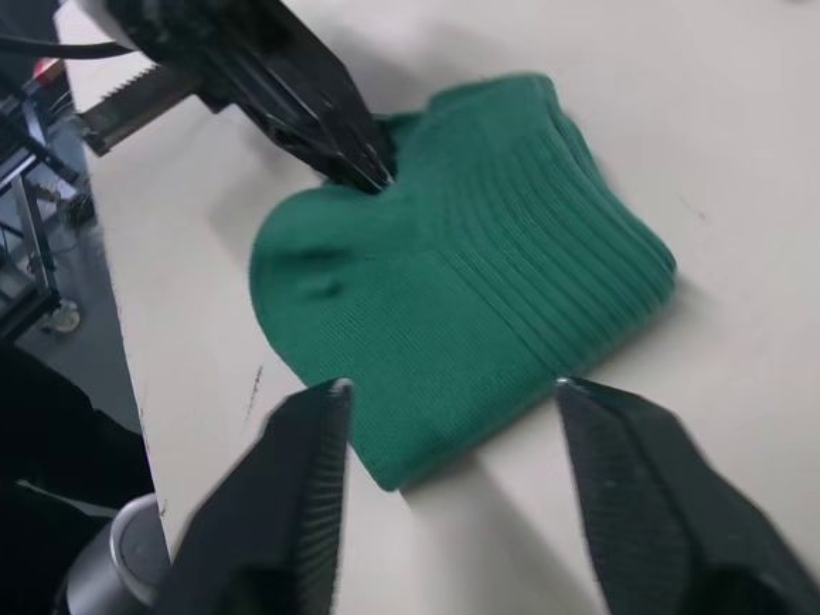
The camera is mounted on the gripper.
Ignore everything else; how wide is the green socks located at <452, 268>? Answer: 9.7 centimeters
